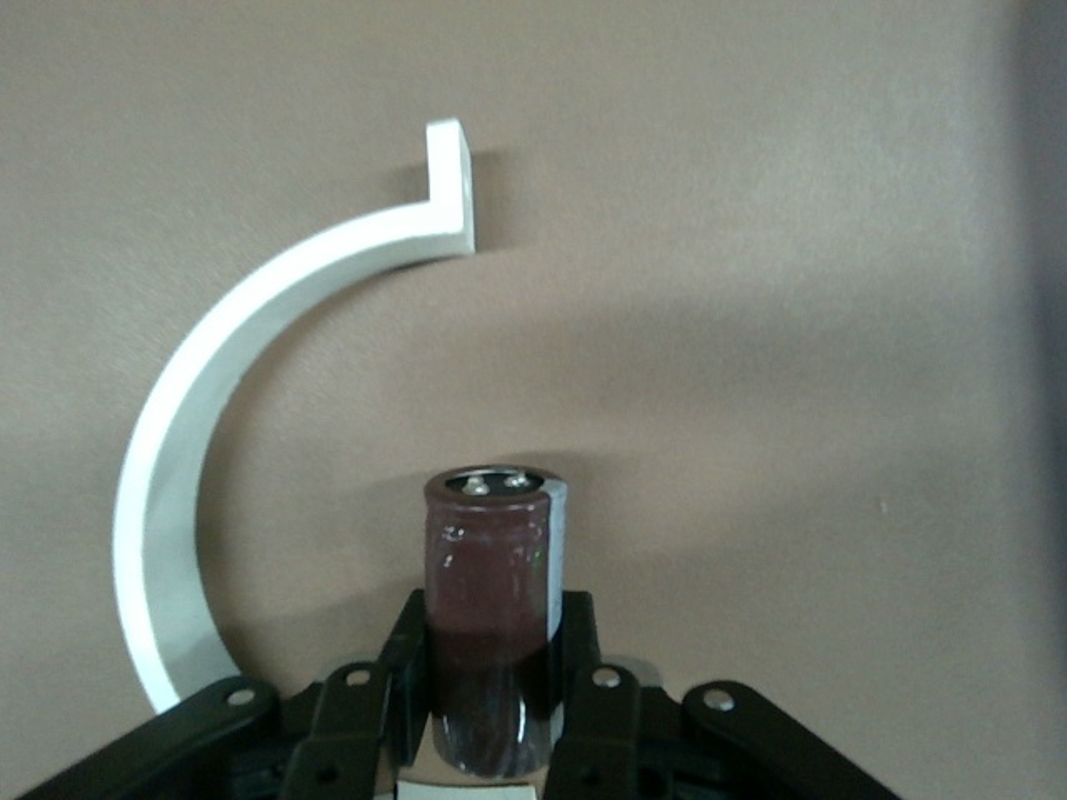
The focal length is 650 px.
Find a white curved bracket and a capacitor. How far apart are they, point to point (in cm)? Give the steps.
White curved bracket: pixel (200, 452), depth: about 16.3 cm
Capacitor: pixel (490, 627), depth: about 12.5 cm
Difference in the image plane: about 8.3 cm
Depth difference = 16.3 - 12.5 = 3.8 cm
Total distance = sqrt(difference in the image plane^2 + depth difference^2) = sqrt(8.3^2 + 3.8^2) = 9.1 cm
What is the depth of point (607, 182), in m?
0.166
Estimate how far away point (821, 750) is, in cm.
9.6
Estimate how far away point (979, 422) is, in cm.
17.6
